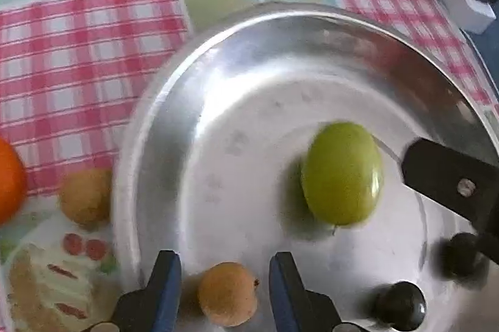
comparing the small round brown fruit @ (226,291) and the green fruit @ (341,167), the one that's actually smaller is the small round brown fruit.
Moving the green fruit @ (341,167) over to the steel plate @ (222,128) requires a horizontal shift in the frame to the left.
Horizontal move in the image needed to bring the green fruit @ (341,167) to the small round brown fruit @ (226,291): left.
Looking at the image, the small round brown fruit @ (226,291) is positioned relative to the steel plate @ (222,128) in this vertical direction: down.
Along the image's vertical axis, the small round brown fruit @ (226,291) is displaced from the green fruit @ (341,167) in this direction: down.
